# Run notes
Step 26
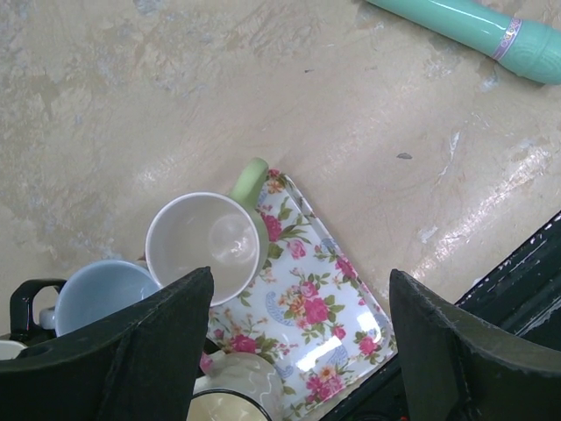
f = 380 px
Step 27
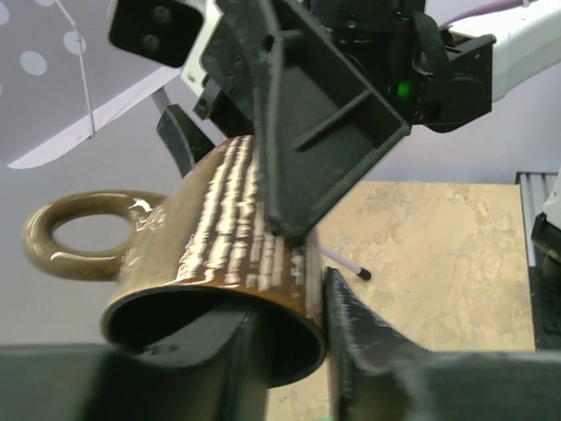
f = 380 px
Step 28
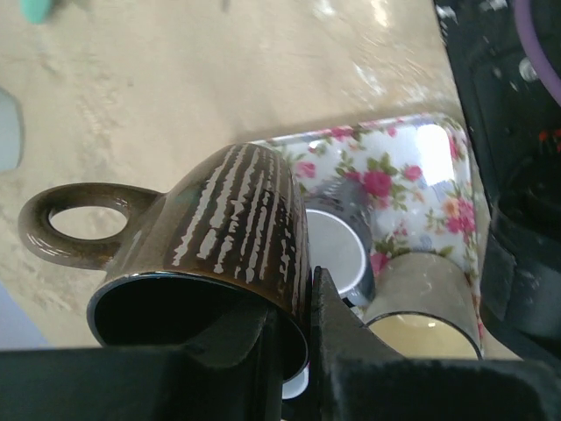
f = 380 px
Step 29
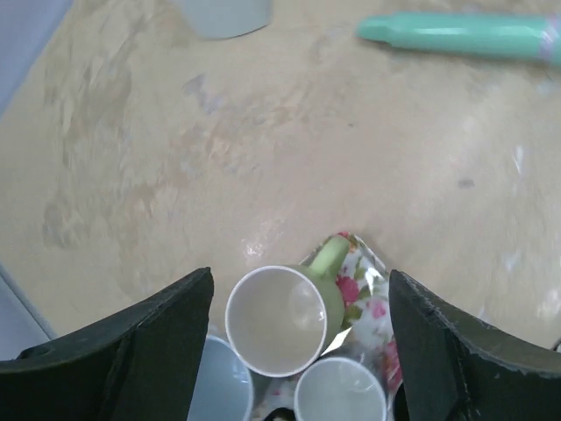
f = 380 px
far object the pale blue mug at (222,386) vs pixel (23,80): pixel (23,80)
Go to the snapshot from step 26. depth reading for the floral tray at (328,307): 360mm
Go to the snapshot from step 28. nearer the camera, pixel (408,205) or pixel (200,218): pixel (200,218)
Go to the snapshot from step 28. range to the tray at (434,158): 274mm
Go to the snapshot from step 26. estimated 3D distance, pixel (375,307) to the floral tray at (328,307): 44mm
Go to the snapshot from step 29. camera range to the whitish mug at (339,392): 297mm
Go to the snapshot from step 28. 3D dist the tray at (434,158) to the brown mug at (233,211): 205mm
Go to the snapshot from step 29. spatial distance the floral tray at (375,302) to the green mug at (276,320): 102mm
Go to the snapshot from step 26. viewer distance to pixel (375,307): 354mm
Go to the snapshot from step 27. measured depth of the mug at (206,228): 108mm
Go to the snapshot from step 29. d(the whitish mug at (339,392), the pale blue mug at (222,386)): 95mm
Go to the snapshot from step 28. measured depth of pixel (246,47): 304mm
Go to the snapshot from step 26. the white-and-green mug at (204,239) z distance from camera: 287mm
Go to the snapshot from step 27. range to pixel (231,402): 66mm
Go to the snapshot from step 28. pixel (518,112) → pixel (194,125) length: 266mm
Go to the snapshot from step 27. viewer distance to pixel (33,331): 639mm
